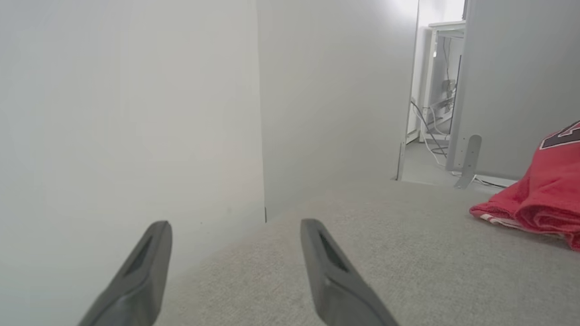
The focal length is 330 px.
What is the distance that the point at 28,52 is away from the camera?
0.906ft

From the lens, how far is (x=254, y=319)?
0.741 feet

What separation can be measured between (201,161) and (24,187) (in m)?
0.233

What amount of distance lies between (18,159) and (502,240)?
0.465 metres

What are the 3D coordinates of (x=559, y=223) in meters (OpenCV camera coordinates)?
(0.254, 0.058, 0.334)

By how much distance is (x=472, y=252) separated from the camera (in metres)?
0.299

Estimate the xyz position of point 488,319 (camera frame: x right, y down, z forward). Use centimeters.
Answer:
(12.8, 10.2, 22.2)

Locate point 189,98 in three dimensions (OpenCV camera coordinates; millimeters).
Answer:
(-141, -93, 445)

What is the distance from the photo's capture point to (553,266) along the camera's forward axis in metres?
0.278

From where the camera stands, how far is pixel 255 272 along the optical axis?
284 mm

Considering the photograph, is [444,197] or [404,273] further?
[444,197]

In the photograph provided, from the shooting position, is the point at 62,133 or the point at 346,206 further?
the point at 346,206

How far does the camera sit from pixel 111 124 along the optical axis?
35.4 cm

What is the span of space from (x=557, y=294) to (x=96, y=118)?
1.448 ft

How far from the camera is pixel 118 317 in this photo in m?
0.061

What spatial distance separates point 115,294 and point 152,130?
37.1 cm

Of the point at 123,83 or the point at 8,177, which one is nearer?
the point at 8,177

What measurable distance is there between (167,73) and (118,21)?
8.5cm

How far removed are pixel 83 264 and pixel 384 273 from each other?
0.324 metres

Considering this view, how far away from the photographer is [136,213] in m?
0.393

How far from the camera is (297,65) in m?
0.651
